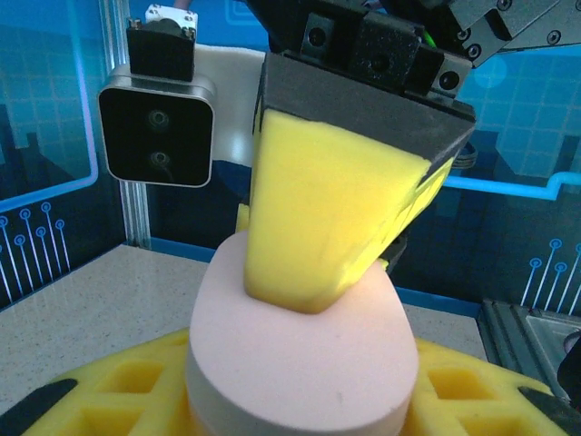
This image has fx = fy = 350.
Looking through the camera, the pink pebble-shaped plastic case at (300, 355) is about 0.058 metres away.
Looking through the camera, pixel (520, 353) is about 0.499 metres away.
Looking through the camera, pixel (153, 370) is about 0.068 metres away.
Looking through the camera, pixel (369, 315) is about 0.070 metres away.
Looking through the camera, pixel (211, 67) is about 0.135 metres away.
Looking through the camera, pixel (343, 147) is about 0.061 metres away.
